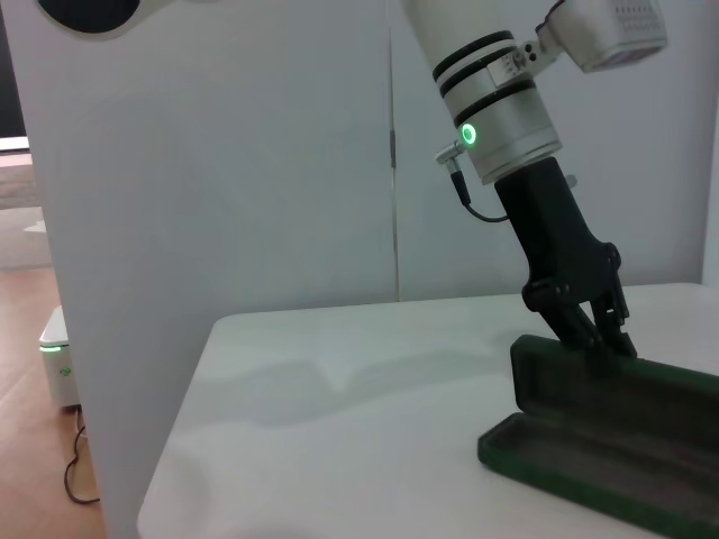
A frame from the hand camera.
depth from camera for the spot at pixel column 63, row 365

2135mm, roughly.

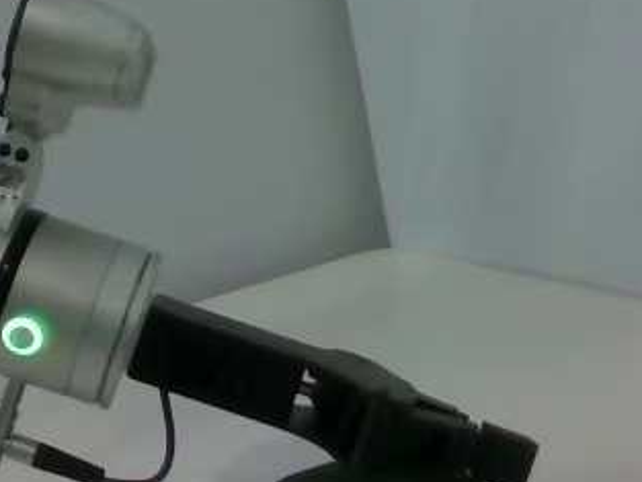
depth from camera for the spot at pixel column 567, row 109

683mm, roughly.

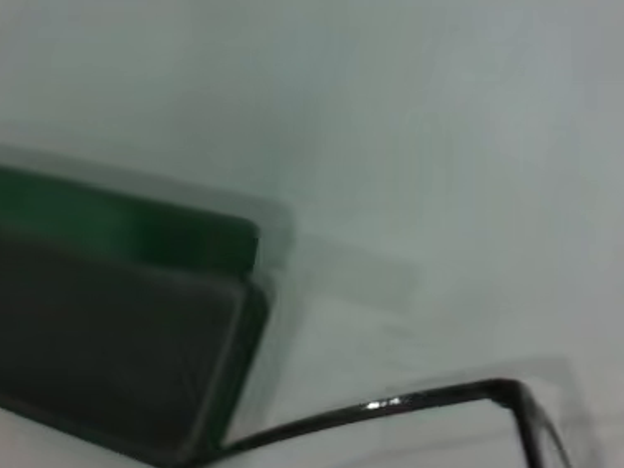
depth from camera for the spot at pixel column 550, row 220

304mm, roughly.

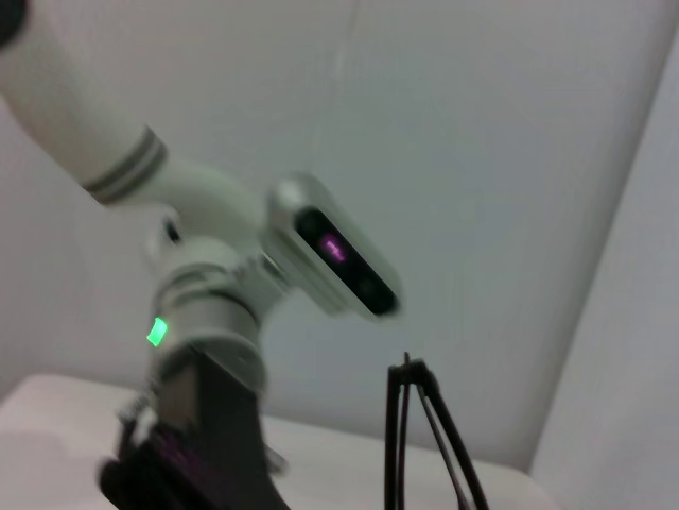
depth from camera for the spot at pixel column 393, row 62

655mm, roughly.

